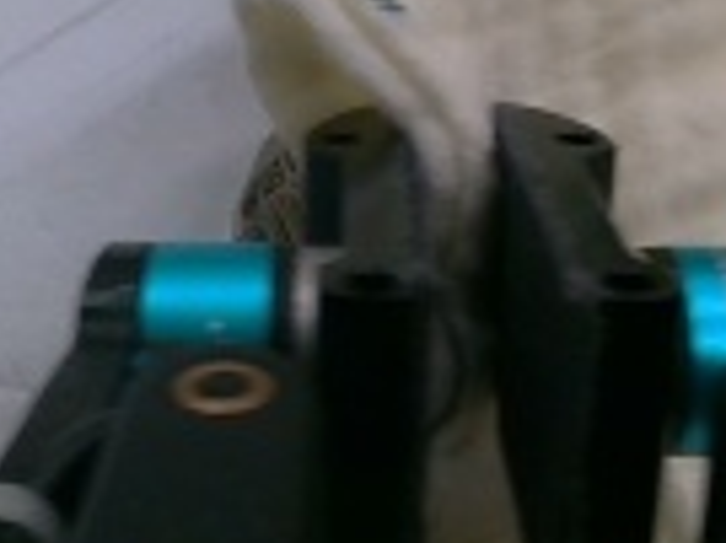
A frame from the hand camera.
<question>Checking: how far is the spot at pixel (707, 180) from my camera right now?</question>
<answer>Approximately 0.114 metres.</answer>
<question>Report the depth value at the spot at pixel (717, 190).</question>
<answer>0.114 metres from the camera.</answer>
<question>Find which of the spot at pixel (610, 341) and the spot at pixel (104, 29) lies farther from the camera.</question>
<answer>The spot at pixel (104, 29), I'd say.</answer>
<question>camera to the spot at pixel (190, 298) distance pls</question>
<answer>The camera is 0.081 metres from the spot at pixel (190, 298).</answer>
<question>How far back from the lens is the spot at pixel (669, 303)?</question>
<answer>I'd estimate 0.076 metres.</answer>
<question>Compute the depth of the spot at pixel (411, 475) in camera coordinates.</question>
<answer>Approximately 0.078 metres.</answer>
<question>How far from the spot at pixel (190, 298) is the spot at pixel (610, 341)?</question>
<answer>The distance is about 0.028 metres.</answer>
